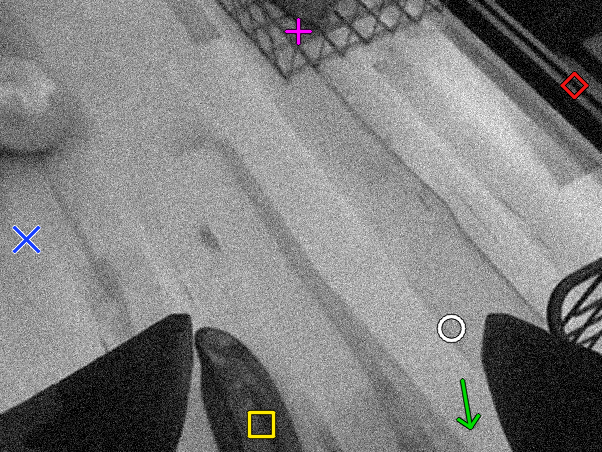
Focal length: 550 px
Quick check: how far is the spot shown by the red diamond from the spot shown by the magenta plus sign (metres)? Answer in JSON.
{"value_m": 0.217}
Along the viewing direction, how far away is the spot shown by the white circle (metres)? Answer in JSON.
{"value_m": 0.321}
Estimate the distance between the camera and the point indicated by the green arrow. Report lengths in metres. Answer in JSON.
{"value_m": 0.291}
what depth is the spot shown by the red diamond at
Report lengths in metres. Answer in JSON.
{"value_m": 0.412}
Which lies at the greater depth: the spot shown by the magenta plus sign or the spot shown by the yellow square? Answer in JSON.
{"value": "spot shown by the magenta plus sign"}
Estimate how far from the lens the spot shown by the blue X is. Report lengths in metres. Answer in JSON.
{"value_m": 0.344}
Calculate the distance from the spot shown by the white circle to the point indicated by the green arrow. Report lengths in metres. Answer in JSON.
{"value_m": 0.056}
